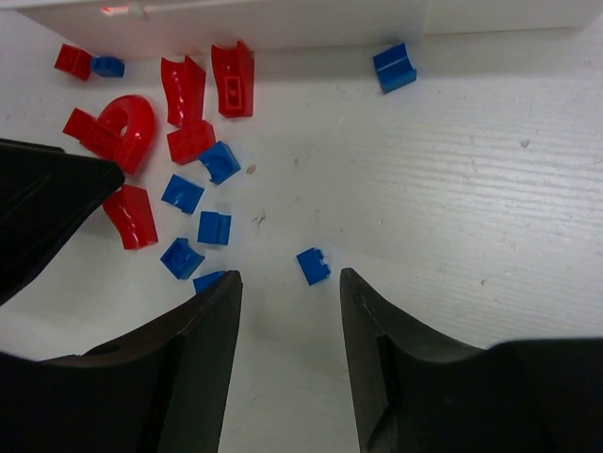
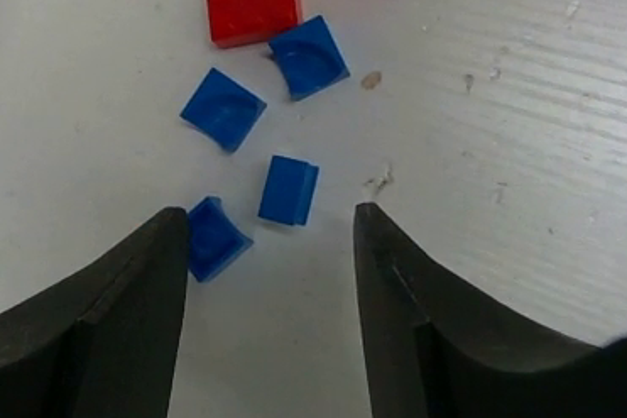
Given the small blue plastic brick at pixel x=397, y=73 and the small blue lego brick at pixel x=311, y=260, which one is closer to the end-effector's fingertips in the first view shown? The small blue lego brick
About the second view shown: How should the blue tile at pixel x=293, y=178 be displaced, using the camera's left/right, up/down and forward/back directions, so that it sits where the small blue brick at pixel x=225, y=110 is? 0.018 m left, 0.017 m up and 0.013 m forward
